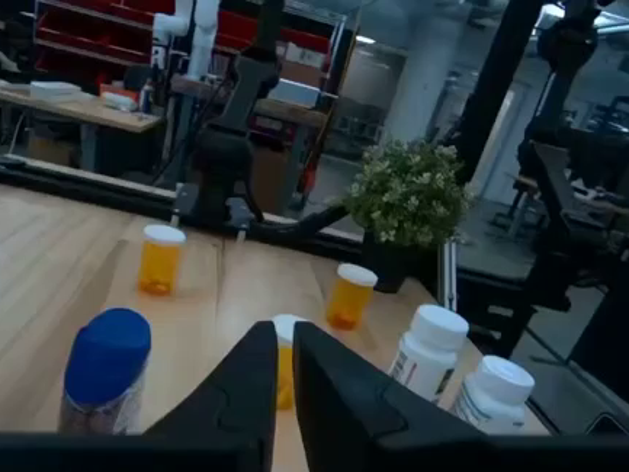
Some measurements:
Q1. If the gripper always grabs whichever remaining object is closest to the camera, would it grab the plant at <406, 202> later than the blue-topped bottle at <102, 394>?
A1. Yes.

Q2. Suppose the image is a map with north at the top. Is the blue-topped bottle at <102, 394> north of the plant at <406, 202>?
A2. No.

Q3. Moving a pointer leftward across the image, is the blue-topped bottle at <102, 394> reached after the plant at <406, 202>?
A3. Yes.

Q4. Of the plant at <406, 202> or the blue-topped bottle at <102, 394>, which one would someone be wrong to call the one on the left in this photo?
A4. The plant.

Q5. If you rotated this photo by 180 degrees, would the plant at <406, 202> be the lower of the two, compared with the blue-topped bottle at <102, 394>?
A5. Yes.

